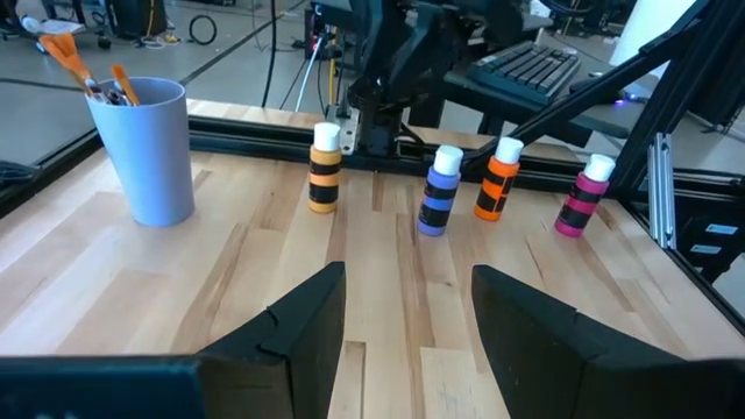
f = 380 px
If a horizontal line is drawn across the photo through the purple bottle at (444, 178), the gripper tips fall below it.
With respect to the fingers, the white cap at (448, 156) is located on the right.
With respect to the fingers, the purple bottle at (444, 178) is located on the right.
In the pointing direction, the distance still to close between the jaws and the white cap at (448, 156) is 27.7 cm.
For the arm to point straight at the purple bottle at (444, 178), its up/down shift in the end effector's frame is 4.4 cm down.
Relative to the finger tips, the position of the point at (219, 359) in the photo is lower.
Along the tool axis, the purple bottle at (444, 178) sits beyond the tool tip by 27.9 cm.
